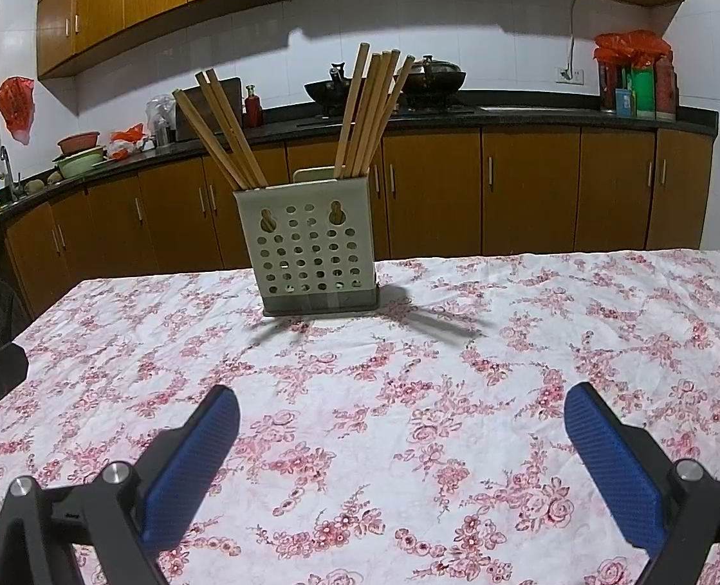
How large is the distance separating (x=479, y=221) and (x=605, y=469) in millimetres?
1561

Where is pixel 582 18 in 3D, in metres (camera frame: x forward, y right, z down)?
(1.501, 1.162, -1.490)

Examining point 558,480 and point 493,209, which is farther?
point 493,209

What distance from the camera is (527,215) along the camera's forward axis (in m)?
1.505

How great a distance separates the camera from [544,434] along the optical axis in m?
0.243

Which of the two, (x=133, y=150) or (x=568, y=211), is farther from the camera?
(x=133, y=150)

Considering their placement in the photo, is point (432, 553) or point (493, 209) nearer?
point (432, 553)

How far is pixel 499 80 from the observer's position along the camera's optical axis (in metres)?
1.749

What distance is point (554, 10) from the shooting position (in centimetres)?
151.4

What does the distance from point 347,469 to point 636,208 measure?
1759 millimetres

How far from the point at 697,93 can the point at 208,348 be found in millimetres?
2241

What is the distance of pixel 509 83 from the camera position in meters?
1.749

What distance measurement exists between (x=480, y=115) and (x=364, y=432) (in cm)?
140.4

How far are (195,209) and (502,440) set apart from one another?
1.700m

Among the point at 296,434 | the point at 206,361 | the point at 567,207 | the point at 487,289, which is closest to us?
the point at 296,434

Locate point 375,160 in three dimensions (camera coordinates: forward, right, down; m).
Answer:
(1.486, 0.054, -0.516)

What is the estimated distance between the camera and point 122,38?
1.571 meters

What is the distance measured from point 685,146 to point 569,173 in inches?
25.19

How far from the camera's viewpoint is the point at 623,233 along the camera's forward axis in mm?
1475

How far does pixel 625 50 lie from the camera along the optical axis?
136.4cm

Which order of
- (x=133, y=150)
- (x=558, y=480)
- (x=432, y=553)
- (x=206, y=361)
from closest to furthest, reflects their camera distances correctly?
(x=432, y=553)
(x=558, y=480)
(x=206, y=361)
(x=133, y=150)

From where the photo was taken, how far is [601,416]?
8.9cm

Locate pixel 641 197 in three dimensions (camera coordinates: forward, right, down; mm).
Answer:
(1385, 1230, -420)
